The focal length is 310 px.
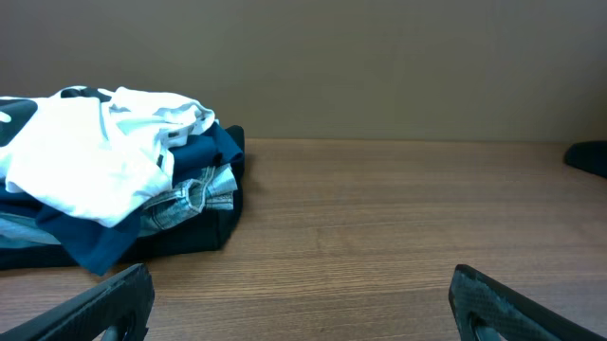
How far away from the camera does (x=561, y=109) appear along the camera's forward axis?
2.218 ft

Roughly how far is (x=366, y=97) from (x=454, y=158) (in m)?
0.211

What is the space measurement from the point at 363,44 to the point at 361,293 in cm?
42.7

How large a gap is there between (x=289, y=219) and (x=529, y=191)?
0.415 m

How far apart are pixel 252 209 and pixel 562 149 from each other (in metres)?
0.726

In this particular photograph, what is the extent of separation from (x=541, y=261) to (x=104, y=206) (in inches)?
18.42

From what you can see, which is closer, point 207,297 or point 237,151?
point 207,297

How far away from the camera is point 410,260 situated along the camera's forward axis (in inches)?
13.81

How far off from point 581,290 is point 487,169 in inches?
11.13

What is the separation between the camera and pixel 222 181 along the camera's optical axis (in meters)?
0.360

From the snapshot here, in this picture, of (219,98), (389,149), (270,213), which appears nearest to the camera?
(270,213)

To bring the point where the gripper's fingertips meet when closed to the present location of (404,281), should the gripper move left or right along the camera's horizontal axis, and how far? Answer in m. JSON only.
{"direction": "right", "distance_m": 0.107}

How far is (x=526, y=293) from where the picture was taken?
12.64 inches

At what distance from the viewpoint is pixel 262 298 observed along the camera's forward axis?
29.1 centimetres

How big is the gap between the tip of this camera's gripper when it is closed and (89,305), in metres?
0.054

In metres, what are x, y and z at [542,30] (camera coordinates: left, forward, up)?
(-0.451, 0.575, 0.266)

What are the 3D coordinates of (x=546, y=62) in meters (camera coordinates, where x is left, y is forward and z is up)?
(-0.488, 0.612, 0.218)

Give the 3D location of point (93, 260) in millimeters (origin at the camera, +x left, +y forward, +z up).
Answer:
(187, 270, -80)

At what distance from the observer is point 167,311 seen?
0.892 ft

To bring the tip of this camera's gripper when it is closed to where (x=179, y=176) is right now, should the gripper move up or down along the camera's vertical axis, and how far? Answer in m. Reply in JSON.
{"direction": "up", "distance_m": 0.028}

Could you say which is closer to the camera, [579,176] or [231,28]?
[231,28]

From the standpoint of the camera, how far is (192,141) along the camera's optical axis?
1.190ft

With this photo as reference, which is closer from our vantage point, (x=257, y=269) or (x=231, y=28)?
(x=257, y=269)

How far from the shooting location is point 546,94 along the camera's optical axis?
65.0 cm

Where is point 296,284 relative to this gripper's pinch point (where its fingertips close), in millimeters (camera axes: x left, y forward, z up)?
(7, 214, -80)

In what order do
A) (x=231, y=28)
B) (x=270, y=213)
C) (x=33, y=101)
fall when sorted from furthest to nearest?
(x=231, y=28) > (x=270, y=213) > (x=33, y=101)

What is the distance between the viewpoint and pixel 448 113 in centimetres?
64.4
